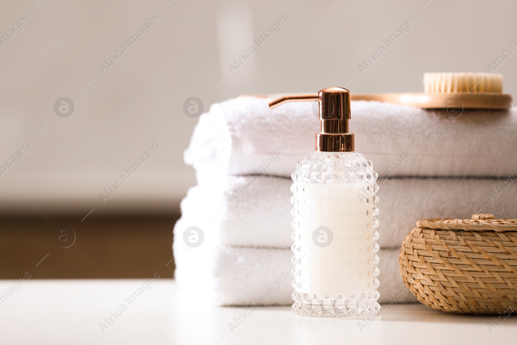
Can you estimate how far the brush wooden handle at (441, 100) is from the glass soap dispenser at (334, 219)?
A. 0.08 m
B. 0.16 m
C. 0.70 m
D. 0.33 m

B. 0.16 m

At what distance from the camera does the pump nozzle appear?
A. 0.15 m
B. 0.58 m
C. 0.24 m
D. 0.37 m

B. 0.58 m

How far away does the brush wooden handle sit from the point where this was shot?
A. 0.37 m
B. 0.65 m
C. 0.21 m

B. 0.65 m

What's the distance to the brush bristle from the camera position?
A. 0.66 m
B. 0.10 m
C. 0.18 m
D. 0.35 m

A. 0.66 m

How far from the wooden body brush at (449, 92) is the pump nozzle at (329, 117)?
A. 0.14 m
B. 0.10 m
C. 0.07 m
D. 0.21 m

A. 0.14 m

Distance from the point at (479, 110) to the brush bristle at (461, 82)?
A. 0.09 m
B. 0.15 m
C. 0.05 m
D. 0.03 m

D. 0.03 m

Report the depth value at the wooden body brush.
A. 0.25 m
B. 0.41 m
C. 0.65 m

C. 0.65 m

